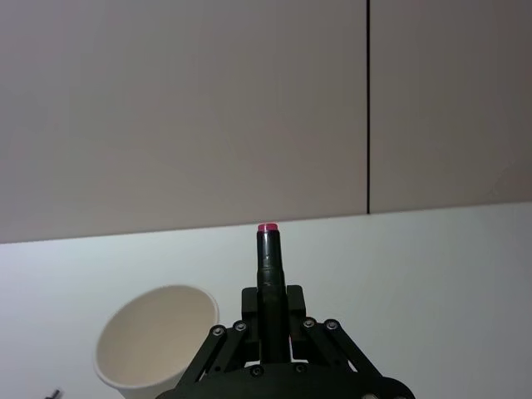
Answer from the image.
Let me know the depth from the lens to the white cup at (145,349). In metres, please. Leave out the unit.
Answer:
0.261
